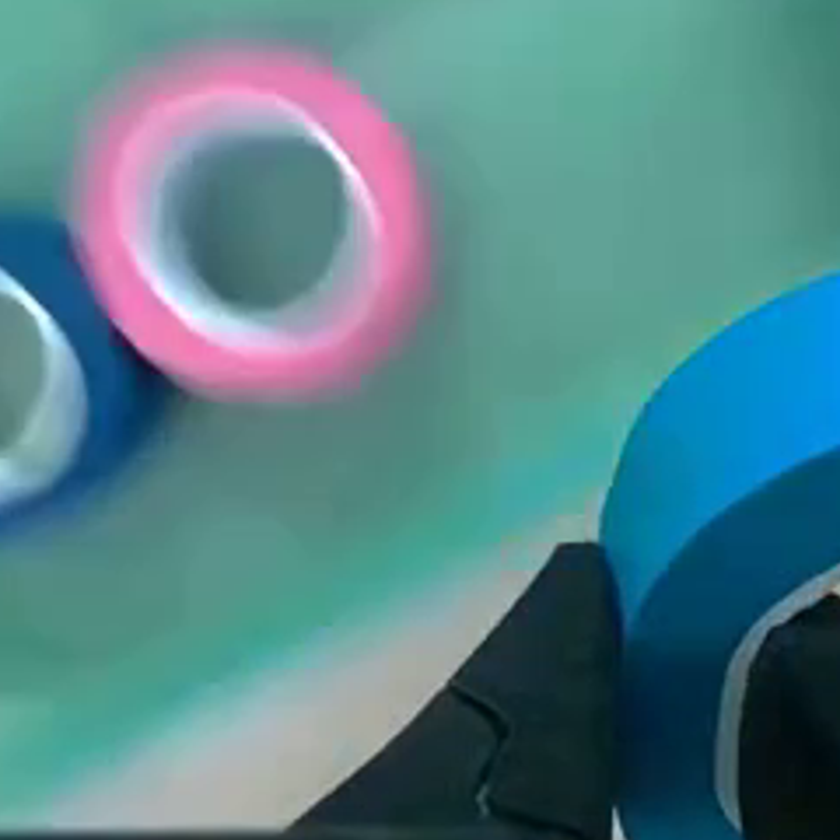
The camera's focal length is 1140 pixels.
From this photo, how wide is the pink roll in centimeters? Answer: approximately 6.2 cm
